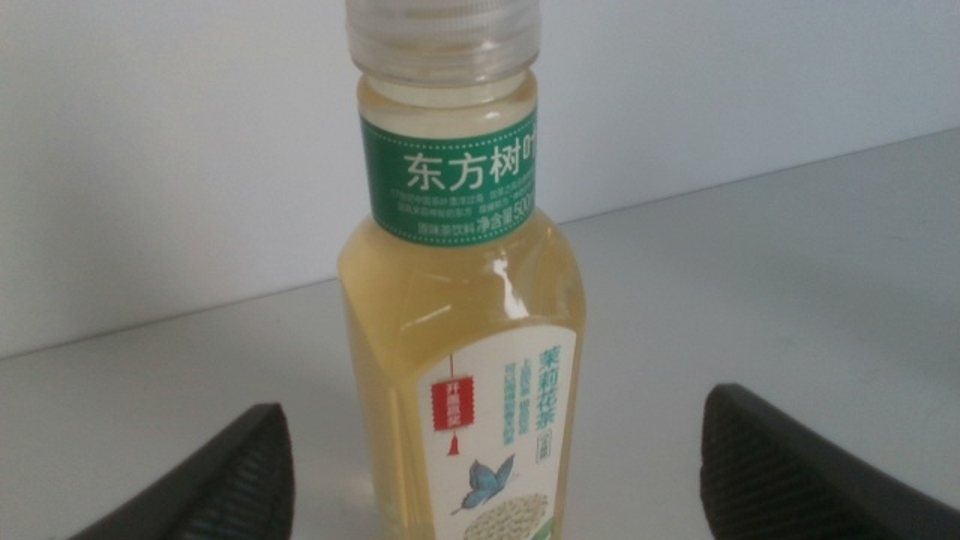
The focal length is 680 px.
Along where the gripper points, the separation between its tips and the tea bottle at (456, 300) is 5 centimetres.
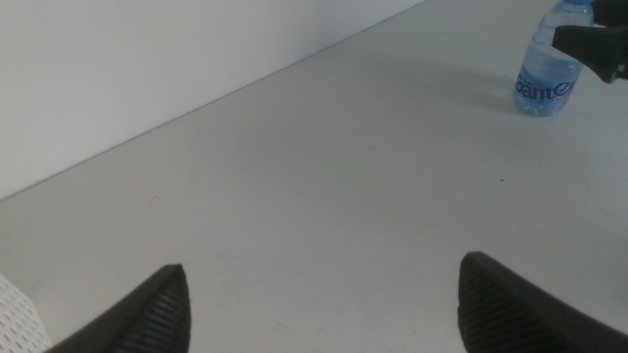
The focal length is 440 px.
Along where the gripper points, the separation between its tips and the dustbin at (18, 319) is 23 centimetres.
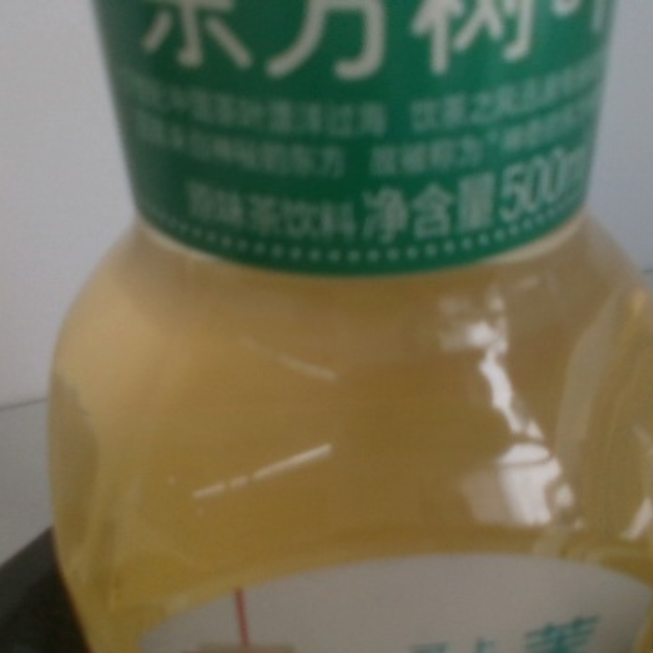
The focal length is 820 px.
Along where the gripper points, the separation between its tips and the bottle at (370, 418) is 17 centimetres.
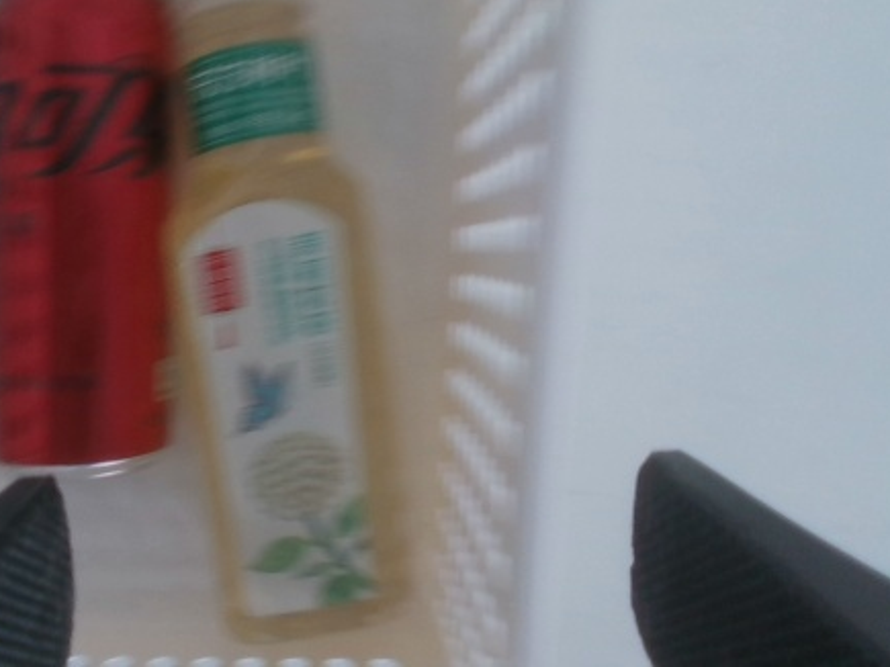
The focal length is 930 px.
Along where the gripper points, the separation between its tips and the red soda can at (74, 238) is 13 centimetres.
